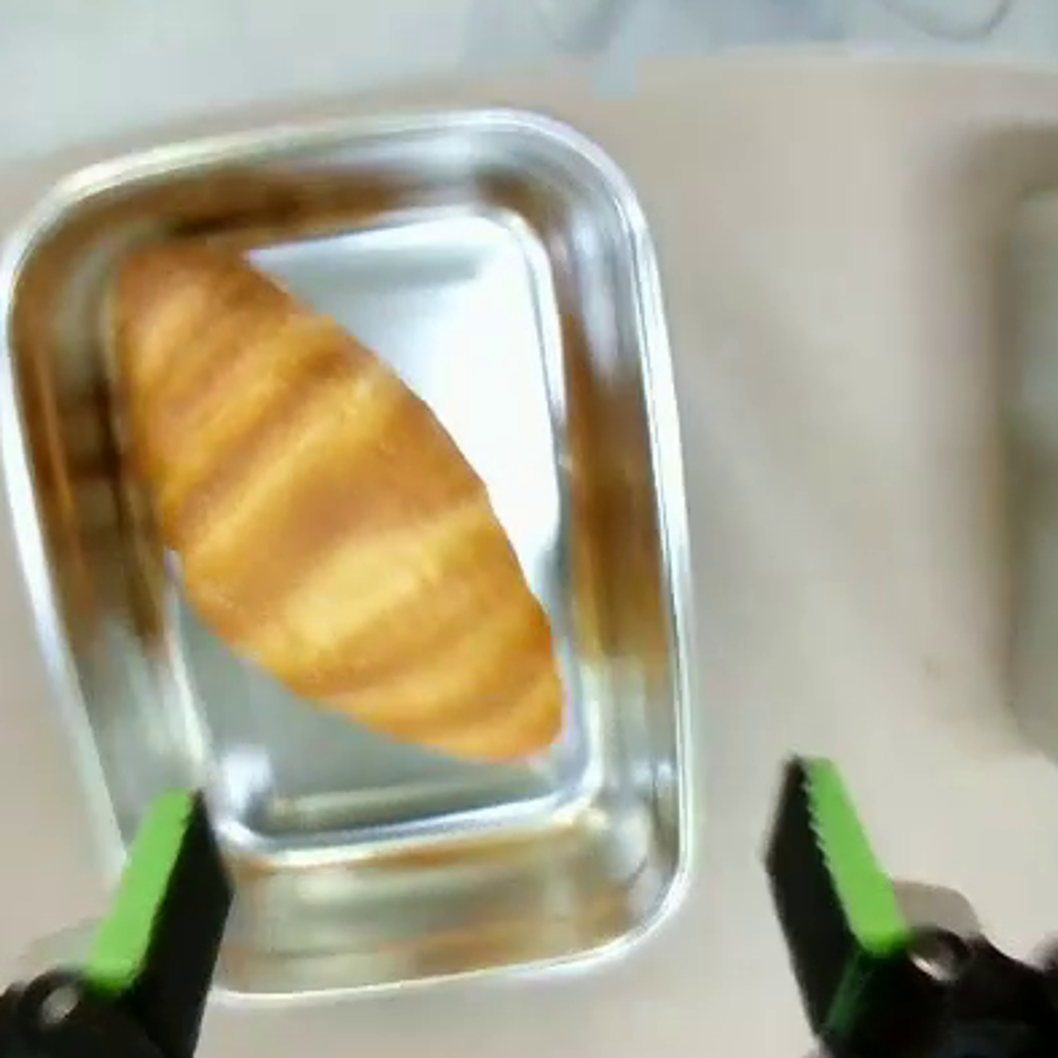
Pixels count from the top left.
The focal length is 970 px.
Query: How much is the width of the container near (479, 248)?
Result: I'd put it at 5.2 inches.
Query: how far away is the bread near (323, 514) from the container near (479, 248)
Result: The distance is about 3.0 inches.
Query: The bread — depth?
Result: That's 7.7 inches.
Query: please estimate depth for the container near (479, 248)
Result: The container near (479, 248) sits about 8.7 inches away.
